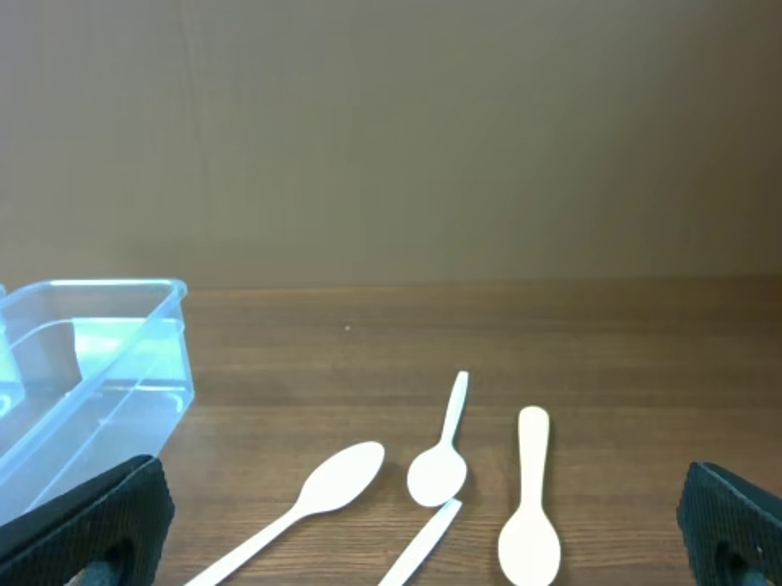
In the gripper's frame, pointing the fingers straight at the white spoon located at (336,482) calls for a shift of 5.8 centimeters left and 18.4 centimeters down.
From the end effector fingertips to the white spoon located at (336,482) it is 26.9 centimeters.
